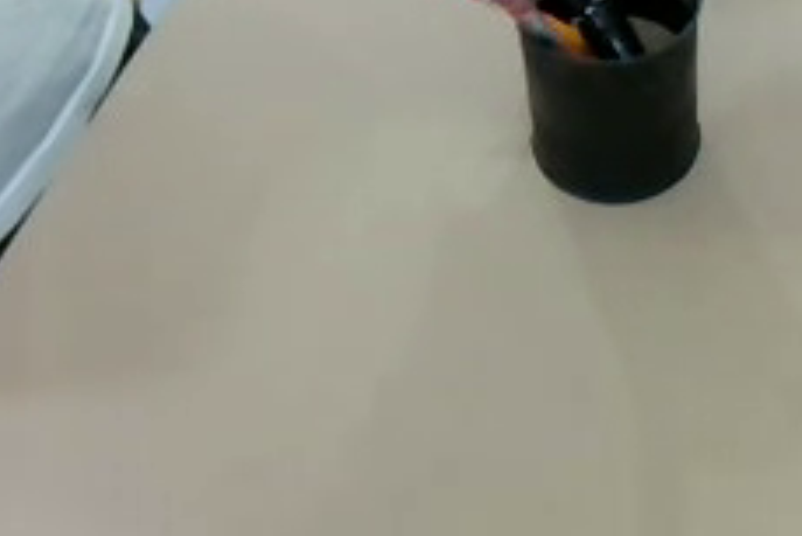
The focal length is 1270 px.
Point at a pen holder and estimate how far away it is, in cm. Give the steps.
Position in the image: (614, 120)
Endpoints: (526, 62), (694, 66)
Span in pixels = √((694 − 526)² + (66 − 62)²) = 168 px
Physical span ≈ 7.3 cm
Distance = focal length × physical span ÷ span in pixels = 1270 × 7.3 ÷ 168 = 55.2 cm
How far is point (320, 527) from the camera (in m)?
0.540
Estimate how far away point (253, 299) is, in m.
0.600
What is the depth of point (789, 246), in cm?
56.7
